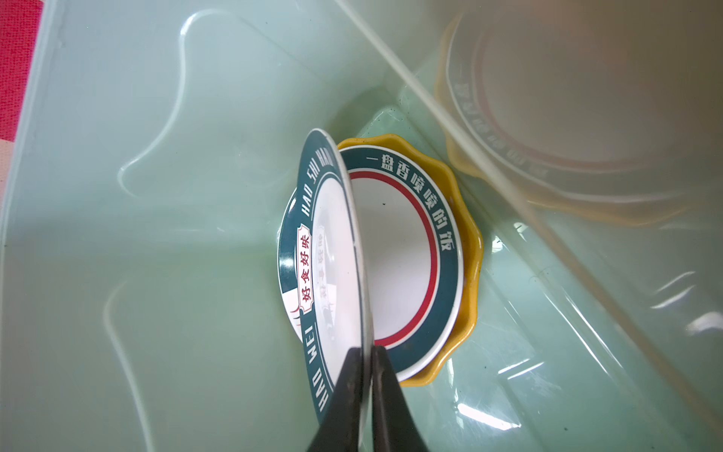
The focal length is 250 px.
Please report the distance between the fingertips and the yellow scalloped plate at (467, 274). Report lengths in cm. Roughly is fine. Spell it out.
Ten centimetres.
